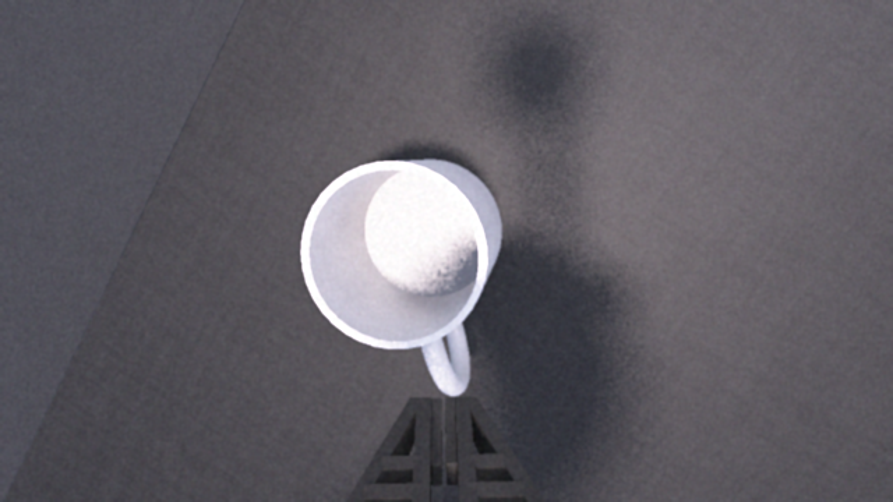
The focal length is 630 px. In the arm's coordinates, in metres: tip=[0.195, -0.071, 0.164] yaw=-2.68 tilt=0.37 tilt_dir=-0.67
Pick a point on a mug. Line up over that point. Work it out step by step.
Mug: pixel (403, 258)
Going straight down, the gripper lands at: (501, 263)
Offset right in the picture ≈ -0.055 m
Offset up in the picture ≈ 0.003 m
Picture right, in the arm's axes = (cos(yaw), sin(yaw)) = (cos(-2.68), sin(-2.68)) = (-0.895, -0.445)
Picture up, in the arm's axes = (-sin(yaw), cos(yaw)) = (0.445, -0.895)
Move = offset right × picture right + offset up × picture up = -0.055 × (-0.895, -0.445) + 0.003 × (0.445, -0.895) = (0.051, 0.022) m
Target = tip + move = (0.195, -0.071) + (0.051, 0.022) = (0.246, -0.049) m
Distance to move = √(0.051² + 0.022²) = 0.056 m
Lined up before the move (within 0.02 m)? 0.056 ≥ 0.02, so no
